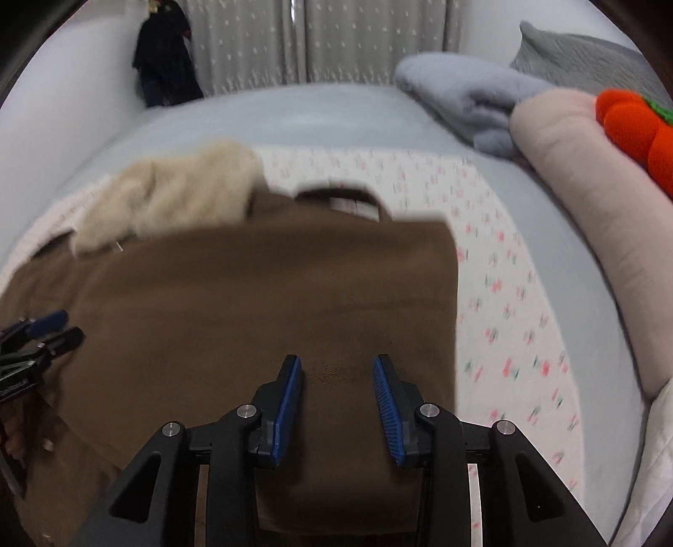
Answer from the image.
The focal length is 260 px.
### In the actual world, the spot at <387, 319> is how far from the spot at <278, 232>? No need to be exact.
Approximately 9cm.

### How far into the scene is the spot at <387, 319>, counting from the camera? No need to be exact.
About 14cm.

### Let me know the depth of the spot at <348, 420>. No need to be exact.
The camera is 11cm from the spot at <348, 420>.

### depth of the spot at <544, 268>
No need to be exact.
Estimated at 22cm.

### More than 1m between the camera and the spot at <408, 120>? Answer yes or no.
No

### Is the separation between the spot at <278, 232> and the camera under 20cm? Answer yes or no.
Yes

